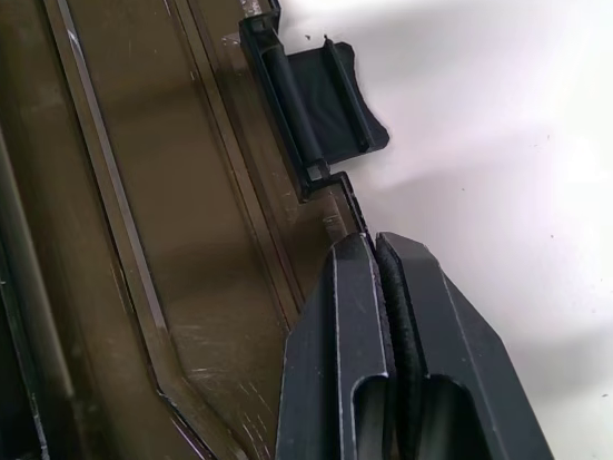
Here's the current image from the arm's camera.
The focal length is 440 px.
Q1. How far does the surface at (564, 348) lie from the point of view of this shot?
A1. Approx. 11.1 cm

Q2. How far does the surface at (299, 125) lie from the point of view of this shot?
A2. Approx. 10.9 cm

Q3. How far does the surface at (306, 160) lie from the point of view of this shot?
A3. Approx. 10.7 cm

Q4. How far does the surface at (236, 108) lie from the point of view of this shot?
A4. Approx. 11.8 cm

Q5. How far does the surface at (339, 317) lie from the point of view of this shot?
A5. Approx. 6.6 cm

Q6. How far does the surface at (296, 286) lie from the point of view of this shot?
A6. Approx. 10.7 cm

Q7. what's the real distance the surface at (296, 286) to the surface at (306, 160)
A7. Approx. 3.1 cm

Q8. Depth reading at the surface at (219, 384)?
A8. Approx. 9.9 cm

